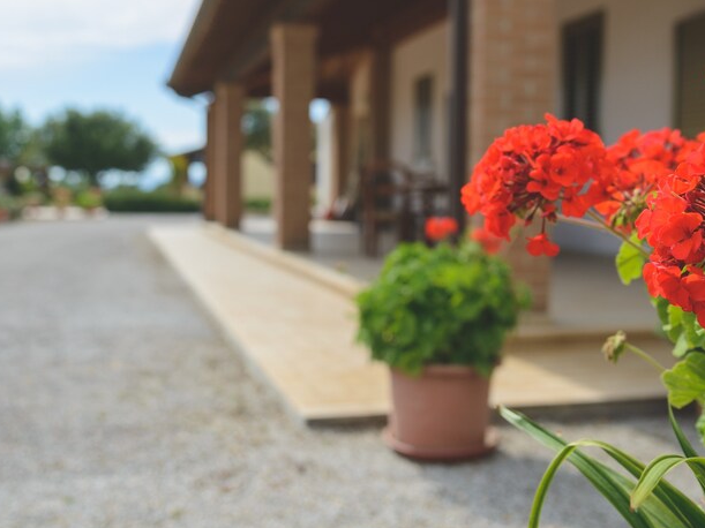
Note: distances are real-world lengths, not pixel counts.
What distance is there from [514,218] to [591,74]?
23.3ft

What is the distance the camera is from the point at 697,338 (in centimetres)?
115

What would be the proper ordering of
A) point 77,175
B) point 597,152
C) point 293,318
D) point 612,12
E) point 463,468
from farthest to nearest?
point 77,175 > point 612,12 > point 293,318 > point 463,468 > point 597,152

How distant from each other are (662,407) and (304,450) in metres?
1.54

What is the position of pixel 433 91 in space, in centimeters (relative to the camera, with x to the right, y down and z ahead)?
(110, -237, 1107)

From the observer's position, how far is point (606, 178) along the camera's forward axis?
1.18 metres

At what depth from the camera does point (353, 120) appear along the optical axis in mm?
15378

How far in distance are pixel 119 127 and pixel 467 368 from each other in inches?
2017

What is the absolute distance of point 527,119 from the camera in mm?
4478

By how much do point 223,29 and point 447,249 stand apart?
343 inches

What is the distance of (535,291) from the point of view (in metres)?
4.54

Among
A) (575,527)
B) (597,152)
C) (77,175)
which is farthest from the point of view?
(77,175)

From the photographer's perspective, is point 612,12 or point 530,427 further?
point 612,12

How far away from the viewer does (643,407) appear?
3448 mm

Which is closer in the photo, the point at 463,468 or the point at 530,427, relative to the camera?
the point at 530,427

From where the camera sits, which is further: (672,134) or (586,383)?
(586,383)

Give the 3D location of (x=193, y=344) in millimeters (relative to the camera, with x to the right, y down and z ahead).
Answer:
(-1047, 522, 5359)

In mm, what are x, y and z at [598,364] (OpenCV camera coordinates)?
(1184, 482, 3997)

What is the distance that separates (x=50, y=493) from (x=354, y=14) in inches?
353

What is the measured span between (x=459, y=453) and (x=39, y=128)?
5451 centimetres

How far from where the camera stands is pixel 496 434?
3263mm

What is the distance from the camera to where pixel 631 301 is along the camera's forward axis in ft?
17.7

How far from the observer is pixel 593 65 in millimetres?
7674
